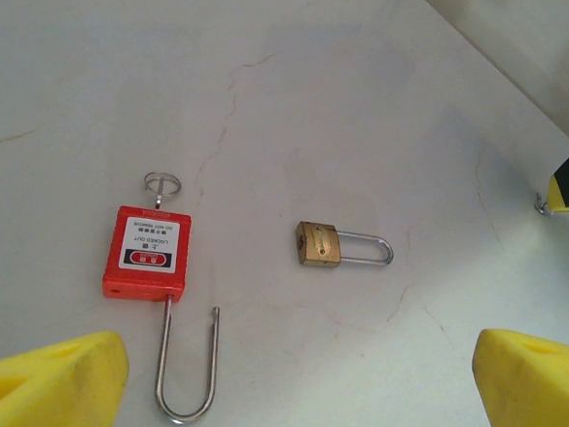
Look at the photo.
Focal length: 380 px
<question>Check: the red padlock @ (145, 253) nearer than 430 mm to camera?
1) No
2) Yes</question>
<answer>2</answer>
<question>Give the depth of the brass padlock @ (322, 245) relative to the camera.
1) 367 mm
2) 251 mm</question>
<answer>2</answer>
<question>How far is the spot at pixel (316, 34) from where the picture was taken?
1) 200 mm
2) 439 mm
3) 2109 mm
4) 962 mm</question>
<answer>2</answer>
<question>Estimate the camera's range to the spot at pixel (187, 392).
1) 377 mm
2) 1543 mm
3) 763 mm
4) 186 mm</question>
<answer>4</answer>
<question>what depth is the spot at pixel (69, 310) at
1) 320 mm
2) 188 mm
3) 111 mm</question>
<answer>2</answer>
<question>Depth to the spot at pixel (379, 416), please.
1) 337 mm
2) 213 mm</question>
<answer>2</answer>
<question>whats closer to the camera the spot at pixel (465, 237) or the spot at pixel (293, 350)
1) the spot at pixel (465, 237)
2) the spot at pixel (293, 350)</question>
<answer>2</answer>
